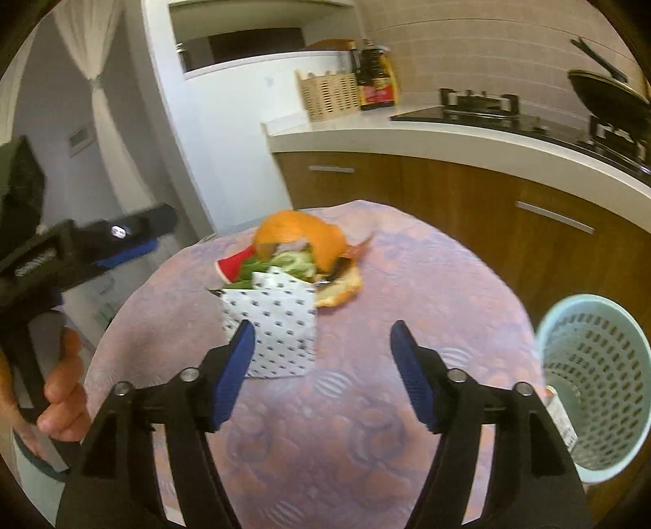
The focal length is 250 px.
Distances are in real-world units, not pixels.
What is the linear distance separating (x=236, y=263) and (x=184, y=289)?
0.454 ft

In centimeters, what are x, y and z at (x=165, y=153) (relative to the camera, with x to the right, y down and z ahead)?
(-49.7, -35.0, 61.3)

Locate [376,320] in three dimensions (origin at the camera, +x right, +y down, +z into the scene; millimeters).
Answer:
(48, 51, 222)

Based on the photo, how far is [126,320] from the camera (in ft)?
0.995

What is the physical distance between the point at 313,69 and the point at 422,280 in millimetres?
773

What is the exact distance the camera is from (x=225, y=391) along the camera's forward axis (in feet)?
0.238

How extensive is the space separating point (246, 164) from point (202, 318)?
0.487 metres

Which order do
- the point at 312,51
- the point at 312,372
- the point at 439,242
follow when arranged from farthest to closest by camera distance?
the point at 312,51, the point at 439,242, the point at 312,372

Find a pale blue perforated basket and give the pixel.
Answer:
(591,386)

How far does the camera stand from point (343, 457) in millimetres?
136

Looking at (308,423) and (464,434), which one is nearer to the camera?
(464,434)

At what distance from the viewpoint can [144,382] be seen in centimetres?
21.1

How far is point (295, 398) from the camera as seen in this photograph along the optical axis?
0.182 meters

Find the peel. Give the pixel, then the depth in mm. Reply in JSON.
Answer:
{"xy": [299, 237], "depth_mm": 229}

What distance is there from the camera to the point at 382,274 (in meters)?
0.265

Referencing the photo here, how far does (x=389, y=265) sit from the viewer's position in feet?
0.896

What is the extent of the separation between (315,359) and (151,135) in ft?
3.028

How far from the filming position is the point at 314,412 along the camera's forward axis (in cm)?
16.9
